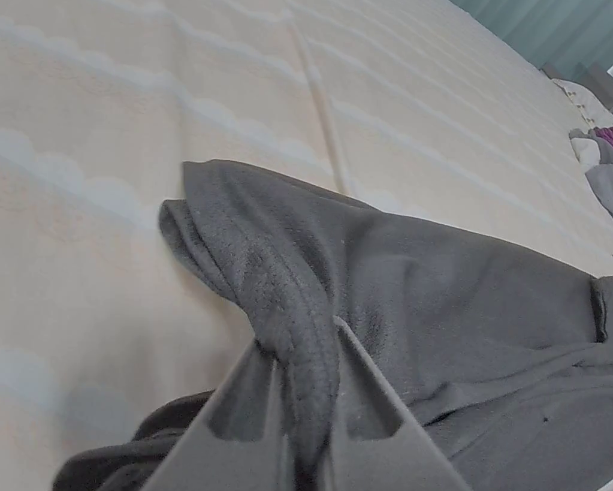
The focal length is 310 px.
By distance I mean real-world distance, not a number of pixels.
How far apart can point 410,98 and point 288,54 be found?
0.453ft

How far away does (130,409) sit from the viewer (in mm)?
96

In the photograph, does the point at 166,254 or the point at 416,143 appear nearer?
the point at 166,254

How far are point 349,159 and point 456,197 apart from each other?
105 millimetres

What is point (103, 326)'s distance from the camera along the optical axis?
0.10 m

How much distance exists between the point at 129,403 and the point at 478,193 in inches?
11.31

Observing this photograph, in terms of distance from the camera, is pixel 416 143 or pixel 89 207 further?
pixel 416 143

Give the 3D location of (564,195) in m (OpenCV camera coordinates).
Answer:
(0.386, -0.051, 0.380)

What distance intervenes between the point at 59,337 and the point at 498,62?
929 mm

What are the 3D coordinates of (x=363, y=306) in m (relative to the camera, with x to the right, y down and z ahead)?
(0.025, 0.027, 0.140)

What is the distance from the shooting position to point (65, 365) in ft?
0.30

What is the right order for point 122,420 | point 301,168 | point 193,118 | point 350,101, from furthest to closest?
point 350,101 > point 301,168 > point 193,118 > point 122,420

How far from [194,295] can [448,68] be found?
47.3 centimetres

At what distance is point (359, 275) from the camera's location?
146 mm

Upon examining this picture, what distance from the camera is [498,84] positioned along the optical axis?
490mm

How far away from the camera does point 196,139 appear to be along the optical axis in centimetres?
15.1

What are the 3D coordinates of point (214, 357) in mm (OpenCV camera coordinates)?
(-34, 43, 117)

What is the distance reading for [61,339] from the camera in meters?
0.09

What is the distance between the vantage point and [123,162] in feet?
0.42

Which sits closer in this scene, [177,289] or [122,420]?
[122,420]

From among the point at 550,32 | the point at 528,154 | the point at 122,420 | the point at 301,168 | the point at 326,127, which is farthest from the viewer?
the point at 550,32

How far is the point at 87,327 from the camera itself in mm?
99

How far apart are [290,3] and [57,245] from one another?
323 mm
